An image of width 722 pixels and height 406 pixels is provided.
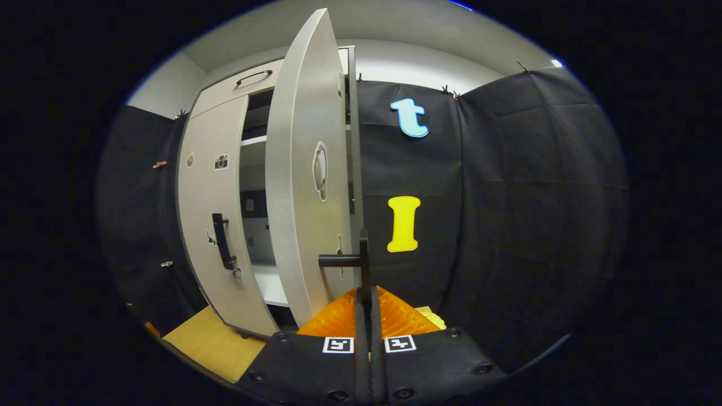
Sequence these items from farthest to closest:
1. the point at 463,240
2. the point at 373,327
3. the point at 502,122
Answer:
the point at 463,240, the point at 502,122, the point at 373,327

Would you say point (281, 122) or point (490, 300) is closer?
point (281, 122)

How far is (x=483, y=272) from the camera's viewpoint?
67.5 centimetres

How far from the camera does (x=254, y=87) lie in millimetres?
281

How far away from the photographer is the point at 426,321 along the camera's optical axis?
0.259 feet

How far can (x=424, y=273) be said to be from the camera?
0.780 metres

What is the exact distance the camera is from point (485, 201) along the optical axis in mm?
694

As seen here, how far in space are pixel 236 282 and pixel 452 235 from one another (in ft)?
2.887

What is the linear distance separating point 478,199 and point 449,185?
0.553 ft

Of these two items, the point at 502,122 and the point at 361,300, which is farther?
the point at 502,122

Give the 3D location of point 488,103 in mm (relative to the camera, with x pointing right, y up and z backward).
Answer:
(642, 598, -592)

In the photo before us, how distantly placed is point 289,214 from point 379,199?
653mm

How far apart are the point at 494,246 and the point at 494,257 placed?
0.061 m

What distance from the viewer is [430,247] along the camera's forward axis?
30.44 inches

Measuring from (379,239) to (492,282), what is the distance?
0.611 meters

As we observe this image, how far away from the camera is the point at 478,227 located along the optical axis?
0.734 metres

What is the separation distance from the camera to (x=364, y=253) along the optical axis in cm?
11.2

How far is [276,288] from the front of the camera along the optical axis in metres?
0.424

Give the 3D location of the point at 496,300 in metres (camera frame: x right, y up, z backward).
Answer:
(0.641, -0.507, -0.569)

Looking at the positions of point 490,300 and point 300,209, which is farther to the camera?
point 490,300

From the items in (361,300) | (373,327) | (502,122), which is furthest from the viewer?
(502,122)

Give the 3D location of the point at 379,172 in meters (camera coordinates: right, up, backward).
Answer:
(0.071, 0.165, -0.731)

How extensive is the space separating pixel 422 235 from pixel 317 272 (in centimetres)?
72.1
